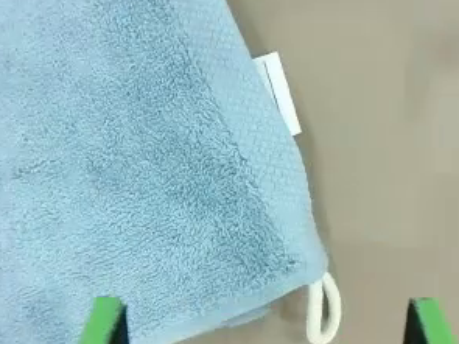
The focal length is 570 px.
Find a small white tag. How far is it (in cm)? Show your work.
Location: (269, 66)
Opposite edges: (265, 54), (291, 134)
Apparent size = sqrt((291 - 265)**2 + (134 - 54)**2) = 84 px
True size ~ 3.0 cm
Distance from the camera = focal length * true size / apparent size = 570 * 3.0 / 84 = 20.4 cm
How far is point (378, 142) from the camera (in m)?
0.20
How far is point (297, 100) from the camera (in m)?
0.20
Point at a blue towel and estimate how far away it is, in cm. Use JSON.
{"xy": [35, 128], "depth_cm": 19.2}
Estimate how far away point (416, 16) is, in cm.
19.6
